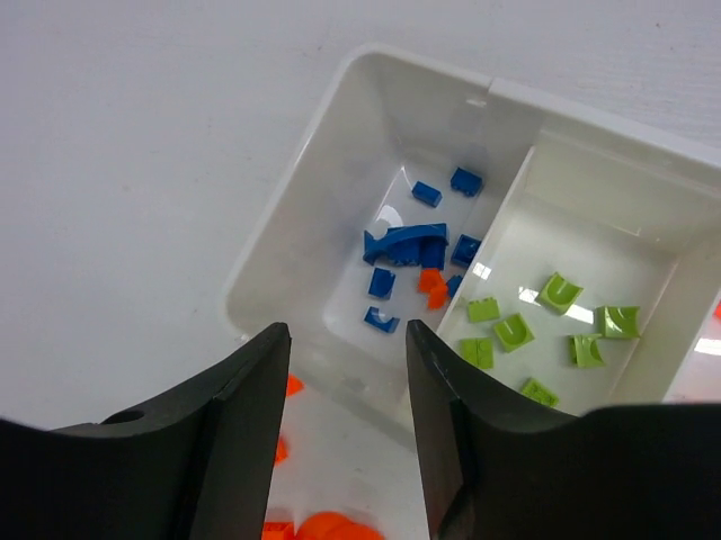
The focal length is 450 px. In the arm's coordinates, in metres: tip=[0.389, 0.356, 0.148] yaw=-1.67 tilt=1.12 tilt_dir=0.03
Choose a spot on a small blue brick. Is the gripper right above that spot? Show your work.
Small blue brick: at (426, 194)
Spot straight below the gripper: (408, 348)
Offset right in the image ≈ 0.016 m
Offset up in the image ≈ 0.088 m
Image right, in the arm's axes = (cos(yaw), sin(yaw)) = (cos(-1.67), sin(-1.67)) = (-0.099, -0.995)
Image up, in the arm's axes = (-sin(yaw), cos(yaw)) = (0.995, -0.099)
Move = offset right × image right + offset up × image up = 0.016 × (-0.099, -0.995) + 0.088 × (0.995, -0.099) = (0.086, -0.025) m
Goal = tip + move = (0.389, 0.356) + (0.086, -0.025) = (0.475, 0.331) m
Distance to move = √(0.086² + (-0.025)²) = 0.090 m
Lined up (within 0.02 m)? 0.090 ≥ 0.02, so no
